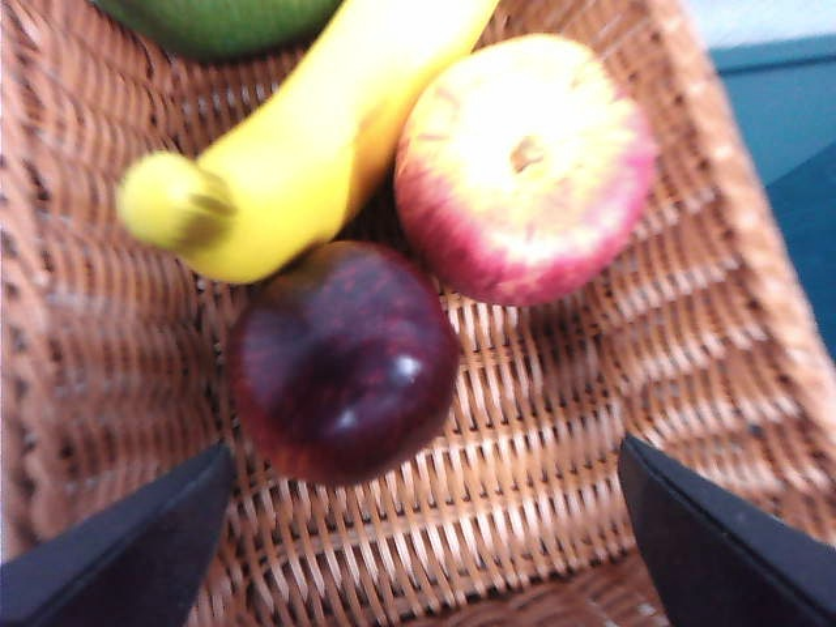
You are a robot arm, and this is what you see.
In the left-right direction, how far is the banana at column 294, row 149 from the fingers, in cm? 3.4 centimetres left
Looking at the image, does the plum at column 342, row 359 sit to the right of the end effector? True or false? false
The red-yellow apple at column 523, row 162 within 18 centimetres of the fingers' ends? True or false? true
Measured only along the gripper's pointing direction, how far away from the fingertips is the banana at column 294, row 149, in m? 0.049 metres
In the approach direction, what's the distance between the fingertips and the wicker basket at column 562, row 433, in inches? 2.6 inches
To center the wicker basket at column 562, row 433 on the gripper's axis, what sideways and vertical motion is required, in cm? 4.4 centimetres right, then 3.5 centimetres down
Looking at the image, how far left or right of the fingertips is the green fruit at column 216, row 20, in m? 0.065 metres left
